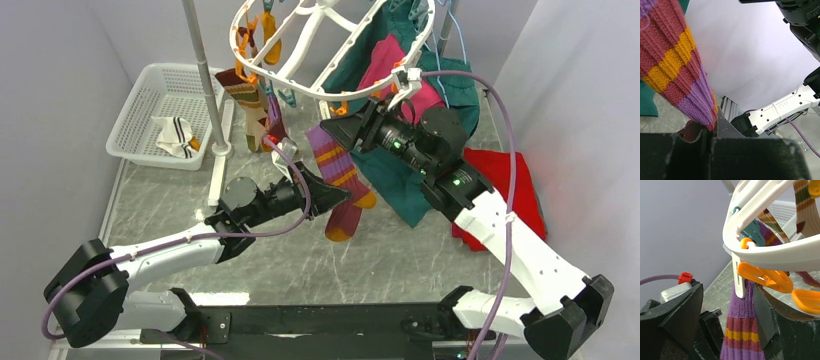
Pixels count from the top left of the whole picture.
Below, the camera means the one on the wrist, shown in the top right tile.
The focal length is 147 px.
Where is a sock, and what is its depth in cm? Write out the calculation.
Location: (675, 71)
Edges: (644, 81), (686, 22)
Apparent span = sqrt((686 - 644)**2 + (81 - 22)**2) = 72 px
Real span ~ 3.0 cm
Distance = focal length * real span / apparent span = 147 * 3.0 / 72 = 6.1 cm
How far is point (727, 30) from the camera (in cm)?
60.0
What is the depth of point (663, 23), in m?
0.055
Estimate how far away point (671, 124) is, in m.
0.446
